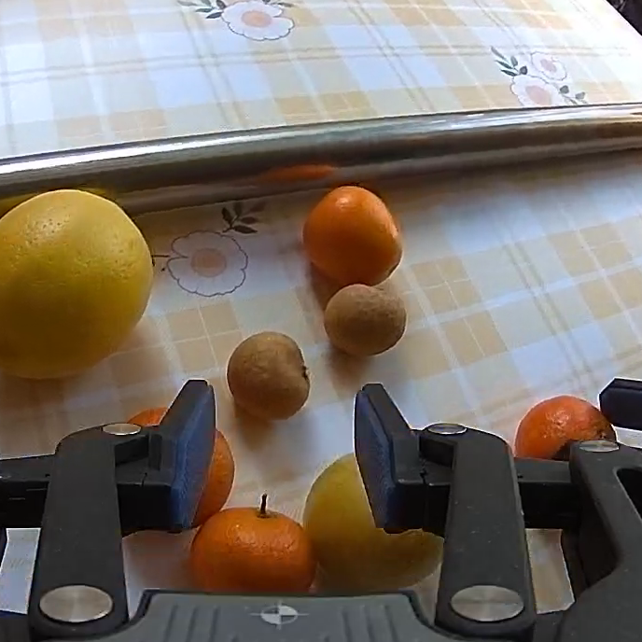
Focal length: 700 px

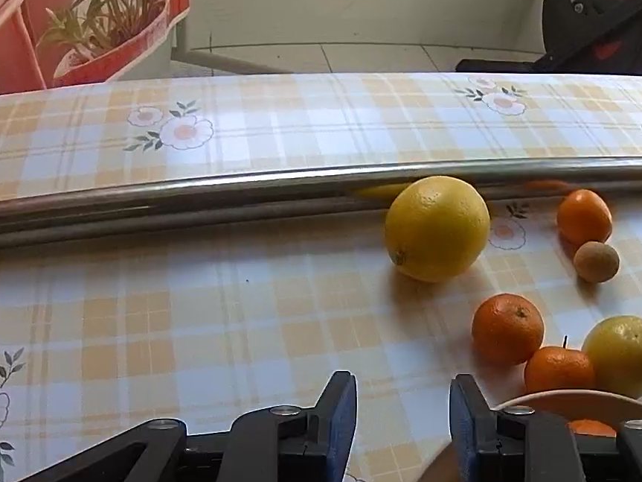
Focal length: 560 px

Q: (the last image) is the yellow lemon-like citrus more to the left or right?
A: right
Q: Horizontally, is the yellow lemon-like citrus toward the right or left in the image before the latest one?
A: left
